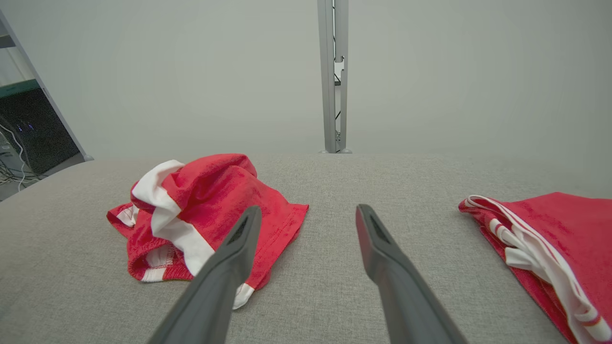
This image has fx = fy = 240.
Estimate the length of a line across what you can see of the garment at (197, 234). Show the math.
Real size ≈ 15.2 cm
Edges: (161, 280), (252, 165)
Apparent size = √((252 - 161)² + (280 - 165)²) = 147 px
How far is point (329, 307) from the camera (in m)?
0.20
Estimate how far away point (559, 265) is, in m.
0.17
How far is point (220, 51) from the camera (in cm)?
66.7
